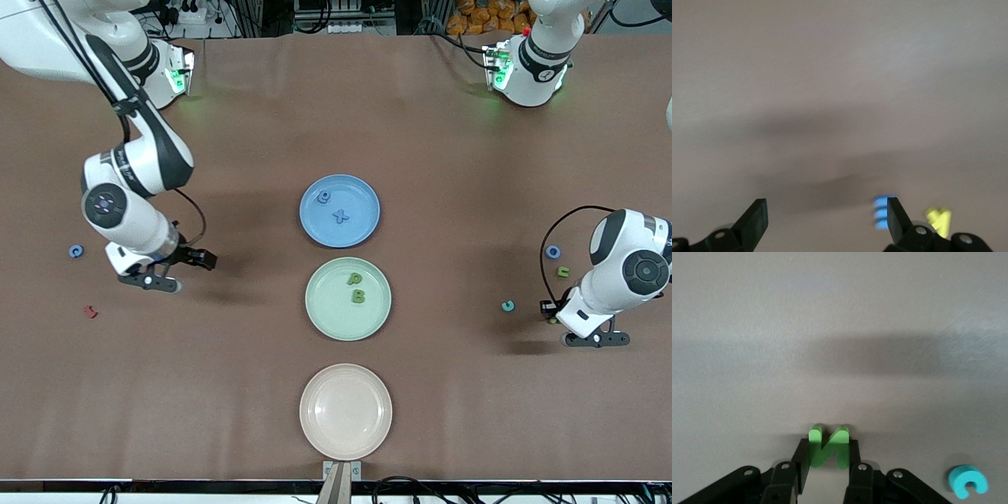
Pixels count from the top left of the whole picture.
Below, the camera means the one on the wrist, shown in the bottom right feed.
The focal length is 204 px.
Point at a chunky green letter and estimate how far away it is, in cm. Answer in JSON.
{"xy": [828, 446], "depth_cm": 15.3}
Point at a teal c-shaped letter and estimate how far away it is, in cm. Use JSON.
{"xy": [966, 482], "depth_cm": 15.3}
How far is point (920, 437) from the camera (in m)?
0.16
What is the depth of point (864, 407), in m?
0.16
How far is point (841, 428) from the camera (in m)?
0.15
